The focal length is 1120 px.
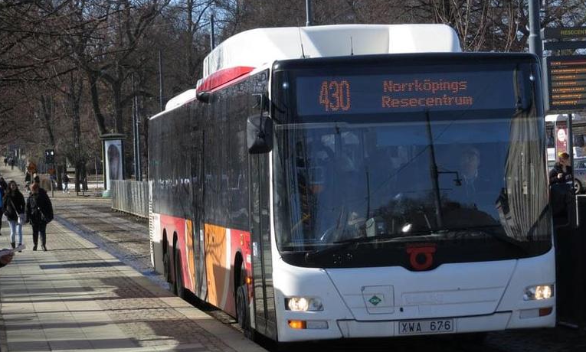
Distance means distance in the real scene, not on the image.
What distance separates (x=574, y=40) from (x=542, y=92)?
11.2 meters

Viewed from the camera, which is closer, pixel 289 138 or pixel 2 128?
pixel 289 138

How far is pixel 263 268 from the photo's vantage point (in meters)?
10.2

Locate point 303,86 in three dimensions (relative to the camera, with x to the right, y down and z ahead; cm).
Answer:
(9, -78, 979)

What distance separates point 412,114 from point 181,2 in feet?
143

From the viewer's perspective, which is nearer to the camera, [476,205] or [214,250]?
[476,205]

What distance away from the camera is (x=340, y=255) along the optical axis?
9497 mm

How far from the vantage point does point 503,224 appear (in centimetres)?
968

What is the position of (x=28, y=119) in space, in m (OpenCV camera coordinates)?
(-8.72, -1.86, 37.25)

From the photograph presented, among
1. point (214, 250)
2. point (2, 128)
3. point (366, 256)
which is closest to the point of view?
point (366, 256)

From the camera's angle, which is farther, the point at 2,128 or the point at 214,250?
the point at 2,128

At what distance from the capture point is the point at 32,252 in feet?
93.5

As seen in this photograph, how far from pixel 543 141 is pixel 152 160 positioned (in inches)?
419

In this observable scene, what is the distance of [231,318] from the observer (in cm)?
1502

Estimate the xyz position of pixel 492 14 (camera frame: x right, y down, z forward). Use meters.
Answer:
(5.88, -4.74, 32.89)

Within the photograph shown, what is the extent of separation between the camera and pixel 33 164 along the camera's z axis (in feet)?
252

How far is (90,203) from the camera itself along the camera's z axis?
214ft

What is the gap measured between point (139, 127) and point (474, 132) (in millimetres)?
63261

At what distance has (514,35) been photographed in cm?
2850

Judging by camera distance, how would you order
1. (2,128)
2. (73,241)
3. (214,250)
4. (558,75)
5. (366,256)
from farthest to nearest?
(2,128)
(73,241)
(558,75)
(214,250)
(366,256)

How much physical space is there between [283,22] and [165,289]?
39.0 m

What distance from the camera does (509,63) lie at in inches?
391

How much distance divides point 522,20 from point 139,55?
2075 centimetres
